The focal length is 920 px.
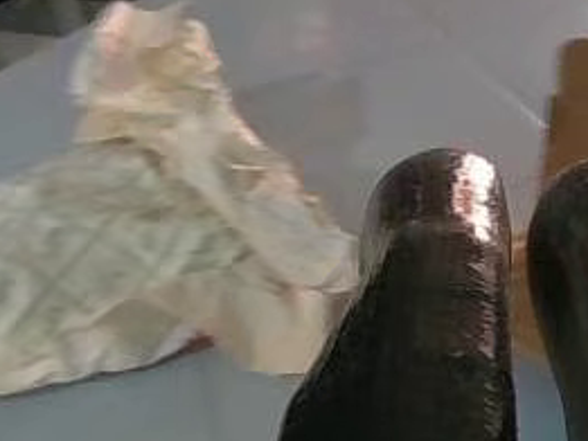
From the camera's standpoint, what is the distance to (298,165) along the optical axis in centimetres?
27.5

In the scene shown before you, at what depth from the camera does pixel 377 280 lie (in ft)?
0.248

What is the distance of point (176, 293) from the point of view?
213 millimetres

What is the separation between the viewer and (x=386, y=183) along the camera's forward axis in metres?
0.103

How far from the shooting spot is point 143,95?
242 millimetres

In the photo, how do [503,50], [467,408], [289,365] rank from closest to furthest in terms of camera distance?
[467,408] < [289,365] < [503,50]

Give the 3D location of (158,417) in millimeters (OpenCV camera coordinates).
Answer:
(-26, 38, 193)

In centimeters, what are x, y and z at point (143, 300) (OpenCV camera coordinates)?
(-3.2, 1.7, 21.3)

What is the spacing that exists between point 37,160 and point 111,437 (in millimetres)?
134

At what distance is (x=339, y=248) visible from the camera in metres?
0.210

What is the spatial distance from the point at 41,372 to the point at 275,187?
6.3 centimetres

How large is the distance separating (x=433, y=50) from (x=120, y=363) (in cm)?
18.7

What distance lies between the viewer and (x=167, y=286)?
0.701ft

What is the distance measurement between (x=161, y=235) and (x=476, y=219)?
0.145 metres

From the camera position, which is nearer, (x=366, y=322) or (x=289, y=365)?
(x=366, y=322)

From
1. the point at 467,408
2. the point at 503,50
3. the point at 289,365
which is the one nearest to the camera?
the point at 467,408

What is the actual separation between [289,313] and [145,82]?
0.261 ft

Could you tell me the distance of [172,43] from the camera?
0.264m

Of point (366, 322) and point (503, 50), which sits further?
point (503, 50)

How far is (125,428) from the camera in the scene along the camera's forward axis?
19.2 centimetres

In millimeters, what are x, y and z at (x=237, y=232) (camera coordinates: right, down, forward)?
(-12, 3, 215)

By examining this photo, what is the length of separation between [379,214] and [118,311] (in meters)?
0.127
